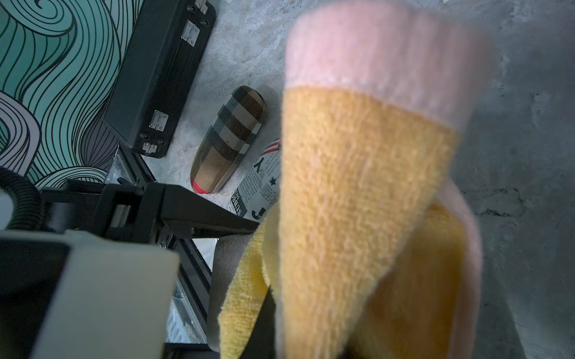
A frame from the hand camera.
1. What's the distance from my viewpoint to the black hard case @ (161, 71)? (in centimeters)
36.4 cm
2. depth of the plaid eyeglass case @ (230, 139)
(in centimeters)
26.7 cm
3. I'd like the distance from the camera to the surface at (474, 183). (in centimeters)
15.6 cm
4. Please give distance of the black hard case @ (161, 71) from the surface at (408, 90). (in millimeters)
443 mm
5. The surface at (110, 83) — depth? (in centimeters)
50.9 cm
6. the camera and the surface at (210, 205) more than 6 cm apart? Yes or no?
Yes
